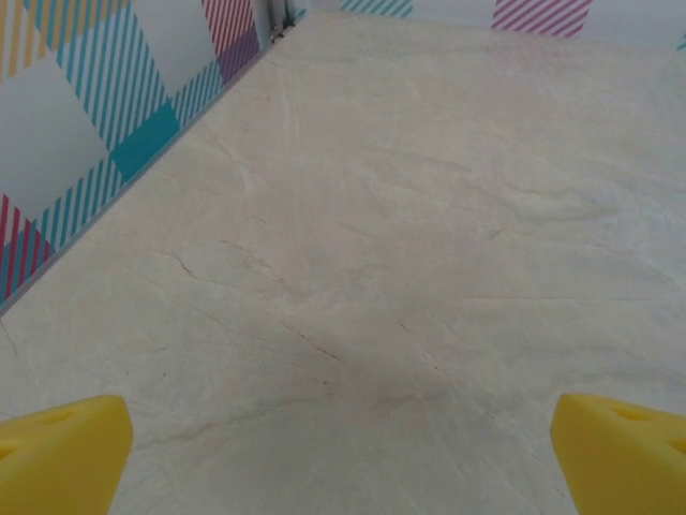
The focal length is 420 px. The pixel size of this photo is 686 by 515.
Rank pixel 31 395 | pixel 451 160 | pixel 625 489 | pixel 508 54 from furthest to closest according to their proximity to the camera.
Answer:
pixel 508 54 > pixel 451 160 > pixel 31 395 > pixel 625 489

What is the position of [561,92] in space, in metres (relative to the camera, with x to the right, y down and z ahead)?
(0.191, -0.142, 0.356)

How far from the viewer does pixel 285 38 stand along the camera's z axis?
0.447 m

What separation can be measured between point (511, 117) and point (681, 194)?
0.128m

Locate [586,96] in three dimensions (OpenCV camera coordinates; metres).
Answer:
(0.210, -0.137, 0.351)

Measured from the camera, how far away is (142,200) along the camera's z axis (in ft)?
0.985

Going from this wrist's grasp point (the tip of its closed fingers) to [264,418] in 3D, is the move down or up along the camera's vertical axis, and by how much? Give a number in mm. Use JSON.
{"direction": "down", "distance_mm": 41}

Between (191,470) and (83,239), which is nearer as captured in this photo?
(191,470)

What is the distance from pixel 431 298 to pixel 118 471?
0.589 ft

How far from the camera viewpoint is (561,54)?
0.396m

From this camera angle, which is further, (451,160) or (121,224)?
(451,160)

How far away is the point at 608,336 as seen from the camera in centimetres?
21.7

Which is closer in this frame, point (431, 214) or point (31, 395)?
point (31, 395)

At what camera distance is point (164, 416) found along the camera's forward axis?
20.4 centimetres

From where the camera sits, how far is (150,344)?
22.9 centimetres

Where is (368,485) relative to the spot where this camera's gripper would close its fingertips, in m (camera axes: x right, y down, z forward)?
(0.013, 0.063, 0.088)

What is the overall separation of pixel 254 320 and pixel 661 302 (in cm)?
22.4

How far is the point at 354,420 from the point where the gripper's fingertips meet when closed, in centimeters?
11.3

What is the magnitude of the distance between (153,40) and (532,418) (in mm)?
407

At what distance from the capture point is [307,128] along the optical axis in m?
0.344

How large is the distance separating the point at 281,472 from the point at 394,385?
0.066 metres

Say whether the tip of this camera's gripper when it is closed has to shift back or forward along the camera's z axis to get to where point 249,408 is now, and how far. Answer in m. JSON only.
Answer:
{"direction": "forward", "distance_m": 0.112}

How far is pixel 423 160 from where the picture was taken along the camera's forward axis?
1.020 feet

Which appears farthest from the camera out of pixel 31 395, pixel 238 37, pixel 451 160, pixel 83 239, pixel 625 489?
pixel 238 37

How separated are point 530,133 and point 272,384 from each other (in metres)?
0.267

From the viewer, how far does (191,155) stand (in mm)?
329

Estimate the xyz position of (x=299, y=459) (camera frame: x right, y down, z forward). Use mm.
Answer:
(-17, 90, 189)
